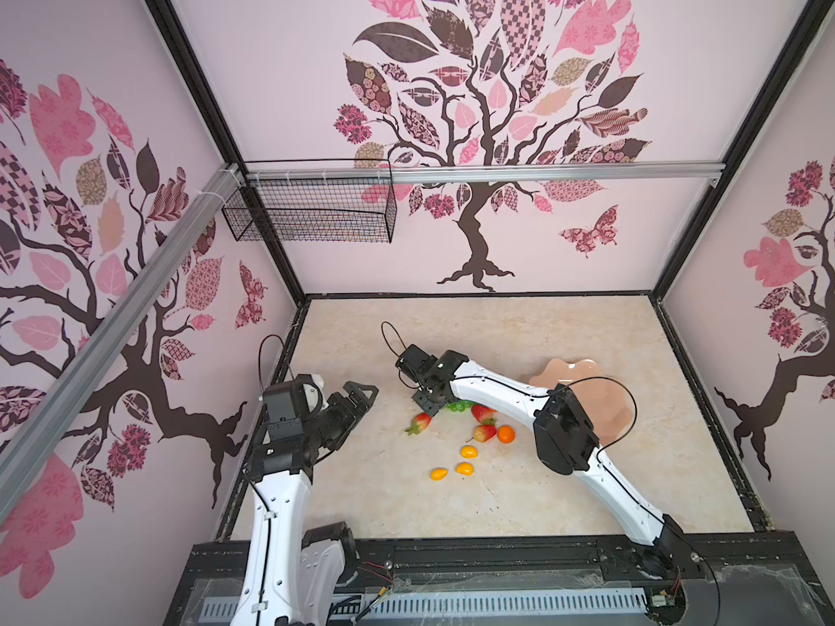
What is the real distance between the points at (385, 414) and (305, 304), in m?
0.512
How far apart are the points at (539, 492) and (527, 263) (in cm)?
68.1
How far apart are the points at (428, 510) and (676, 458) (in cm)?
59.4
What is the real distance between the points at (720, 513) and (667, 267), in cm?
70.2
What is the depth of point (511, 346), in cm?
110.5
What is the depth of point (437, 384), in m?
0.703
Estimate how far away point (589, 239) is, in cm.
114.5
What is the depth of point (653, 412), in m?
0.967
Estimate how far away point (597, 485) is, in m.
0.628
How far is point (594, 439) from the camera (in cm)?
63.7
